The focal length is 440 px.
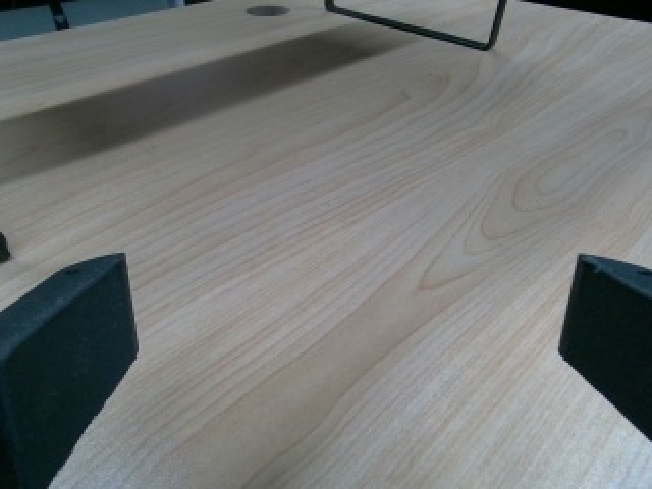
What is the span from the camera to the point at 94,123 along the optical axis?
233 millimetres

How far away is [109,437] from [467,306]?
110 millimetres

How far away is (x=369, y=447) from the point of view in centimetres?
10.8

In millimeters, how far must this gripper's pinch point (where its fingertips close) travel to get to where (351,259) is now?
46

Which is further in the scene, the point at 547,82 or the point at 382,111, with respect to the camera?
the point at 547,82

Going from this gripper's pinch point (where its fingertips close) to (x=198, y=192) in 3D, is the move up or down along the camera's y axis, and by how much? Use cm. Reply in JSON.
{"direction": "up", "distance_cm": 2.9}

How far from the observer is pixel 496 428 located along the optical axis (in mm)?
113

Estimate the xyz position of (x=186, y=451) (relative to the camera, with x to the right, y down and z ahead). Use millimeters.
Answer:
(-34, 50, 104)

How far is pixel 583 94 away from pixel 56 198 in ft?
0.990

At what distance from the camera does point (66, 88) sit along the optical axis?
26.7 cm

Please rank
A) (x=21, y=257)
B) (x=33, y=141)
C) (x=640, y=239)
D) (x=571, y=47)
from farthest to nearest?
1. (x=571, y=47)
2. (x=33, y=141)
3. (x=640, y=239)
4. (x=21, y=257)

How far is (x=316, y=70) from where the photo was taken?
11.89 inches

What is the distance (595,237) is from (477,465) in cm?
11.1

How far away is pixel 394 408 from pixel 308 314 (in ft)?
0.126

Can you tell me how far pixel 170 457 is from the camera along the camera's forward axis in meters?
0.103

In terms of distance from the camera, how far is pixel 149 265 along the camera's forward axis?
0.498ft

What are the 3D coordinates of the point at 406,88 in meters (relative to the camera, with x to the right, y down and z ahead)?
(0.050, -0.099, 0.282)

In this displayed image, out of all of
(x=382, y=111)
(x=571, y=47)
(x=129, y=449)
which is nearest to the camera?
(x=129, y=449)

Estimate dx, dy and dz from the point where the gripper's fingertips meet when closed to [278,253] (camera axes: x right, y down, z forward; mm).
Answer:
(-21, -3, 46)

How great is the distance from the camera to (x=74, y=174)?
7.63 inches

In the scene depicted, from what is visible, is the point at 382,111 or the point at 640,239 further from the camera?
the point at 382,111

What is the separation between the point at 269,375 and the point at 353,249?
0.060 metres

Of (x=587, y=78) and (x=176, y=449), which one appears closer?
(x=176, y=449)

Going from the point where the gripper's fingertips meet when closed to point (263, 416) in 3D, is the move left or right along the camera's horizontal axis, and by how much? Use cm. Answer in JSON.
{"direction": "left", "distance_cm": 2.0}

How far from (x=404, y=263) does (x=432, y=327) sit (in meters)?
0.029

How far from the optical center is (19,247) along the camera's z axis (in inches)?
6.11

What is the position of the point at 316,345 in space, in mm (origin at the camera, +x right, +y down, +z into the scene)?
(-3, 30, 130)
